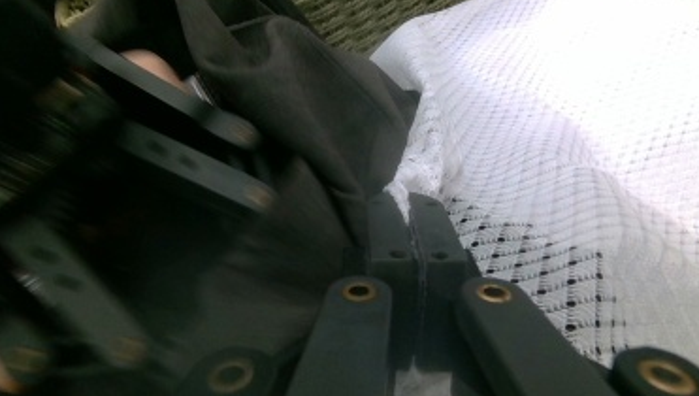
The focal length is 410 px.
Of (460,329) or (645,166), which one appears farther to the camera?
(645,166)

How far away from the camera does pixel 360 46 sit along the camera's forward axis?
32.1 centimetres

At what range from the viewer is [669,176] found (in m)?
0.20

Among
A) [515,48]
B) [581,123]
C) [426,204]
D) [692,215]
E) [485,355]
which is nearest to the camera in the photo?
[485,355]

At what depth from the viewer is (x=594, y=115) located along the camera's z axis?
0.23 meters

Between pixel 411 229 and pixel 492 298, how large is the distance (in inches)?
1.14

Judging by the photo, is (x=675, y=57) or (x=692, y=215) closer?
(x=692, y=215)

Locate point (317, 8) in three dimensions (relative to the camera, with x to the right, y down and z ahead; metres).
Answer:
(-0.022, -0.134, 0.290)

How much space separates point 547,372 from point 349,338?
0.03 m

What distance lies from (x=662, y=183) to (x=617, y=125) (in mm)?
45

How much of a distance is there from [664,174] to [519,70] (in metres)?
0.11

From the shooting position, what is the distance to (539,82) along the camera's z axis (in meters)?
0.26

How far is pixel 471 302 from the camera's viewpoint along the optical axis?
0.07 meters

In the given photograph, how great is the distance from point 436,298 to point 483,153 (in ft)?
0.50

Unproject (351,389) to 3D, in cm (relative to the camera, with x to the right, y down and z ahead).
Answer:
(0.0, 2.4, 5.1)

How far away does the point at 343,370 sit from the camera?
0.05m

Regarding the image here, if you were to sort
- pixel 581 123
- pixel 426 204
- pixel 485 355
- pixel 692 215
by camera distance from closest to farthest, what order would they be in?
pixel 485 355
pixel 426 204
pixel 692 215
pixel 581 123

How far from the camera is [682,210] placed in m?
0.19

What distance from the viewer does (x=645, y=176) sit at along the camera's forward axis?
0.20 m

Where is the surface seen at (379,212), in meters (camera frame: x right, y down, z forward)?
(0.008, 0.004, 0.104)

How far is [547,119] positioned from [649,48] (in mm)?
89

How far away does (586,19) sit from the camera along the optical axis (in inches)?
11.04

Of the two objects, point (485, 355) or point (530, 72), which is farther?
point (530, 72)
